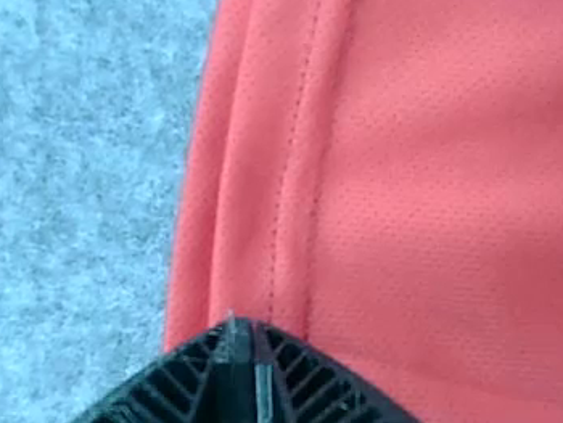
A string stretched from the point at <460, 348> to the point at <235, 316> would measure 4.0 centimetres.
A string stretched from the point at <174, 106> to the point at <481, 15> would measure 5.9 centimetres.
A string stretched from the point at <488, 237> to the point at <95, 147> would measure 7.6 centimetres.
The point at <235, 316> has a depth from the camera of 12.8 centimetres.
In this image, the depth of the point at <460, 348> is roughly 12.9 centimetres.
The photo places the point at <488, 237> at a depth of 12.6 centimetres.
